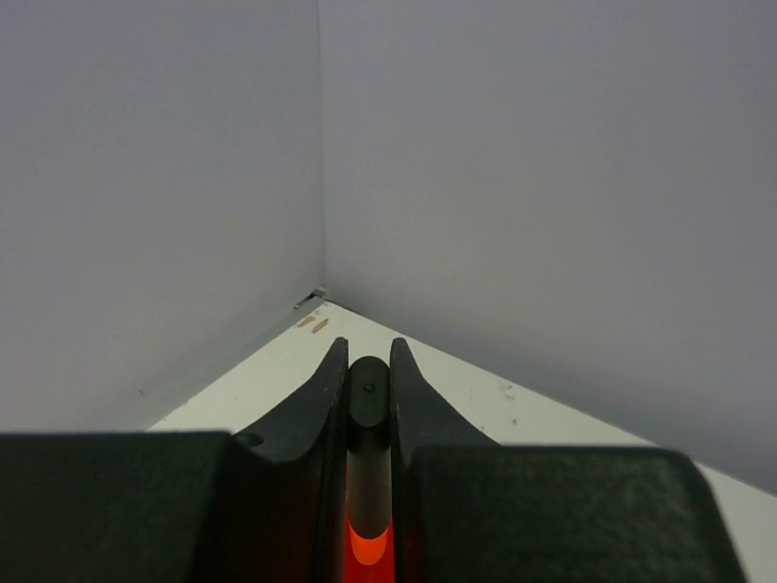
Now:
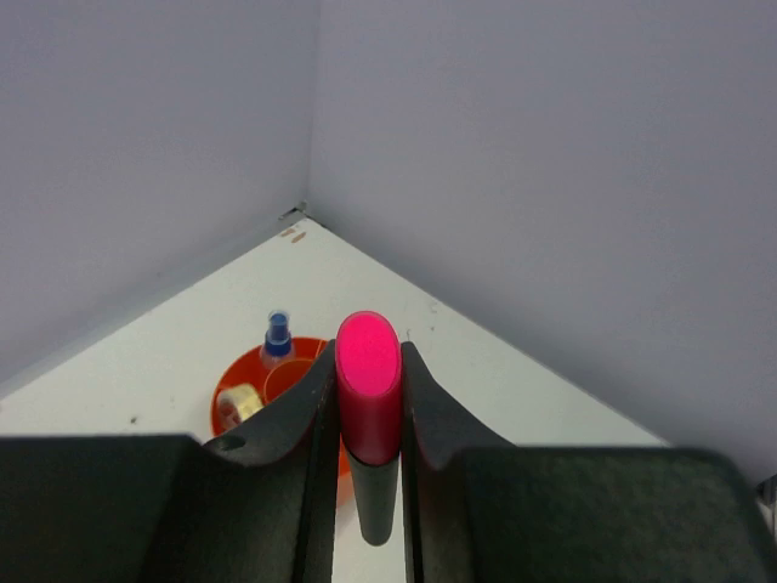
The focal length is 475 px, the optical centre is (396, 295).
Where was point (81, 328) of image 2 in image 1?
hidden
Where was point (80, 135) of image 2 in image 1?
[6, 202]
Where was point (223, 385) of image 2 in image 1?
hidden
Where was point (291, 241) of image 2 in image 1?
[312, 330]
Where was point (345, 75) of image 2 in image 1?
[357, 122]
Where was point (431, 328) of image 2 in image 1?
[512, 420]
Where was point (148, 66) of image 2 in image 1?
[104, 109]
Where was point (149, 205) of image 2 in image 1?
[120, 298]
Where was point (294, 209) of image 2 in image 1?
[311, 295]
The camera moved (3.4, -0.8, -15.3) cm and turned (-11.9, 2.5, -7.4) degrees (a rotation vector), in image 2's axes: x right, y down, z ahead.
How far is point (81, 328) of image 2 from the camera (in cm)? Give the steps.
In image 1: hidden, so can't triangulate
Depth ≈ 53.1 cm
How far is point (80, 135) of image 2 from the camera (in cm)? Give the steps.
In image 1: (6, 202)
Lens distortion: small
Corrected for the turn = (6, 202) rotated by (11.9, -2.5, 7.4) degrees = (-40, 29)
Disparity in x = -40 − 80 = -120 px
Pixels from centre = -40 − 396 = -436 px
Depth = (focal length × move right − pixels from centre × move ahead) / disparity = (475 × 3.4 − (-436) × (-15.3)) / (-120) = (1615 − 6670.8) / (-120) = -5055.8 / (-120) = 42.1 cm
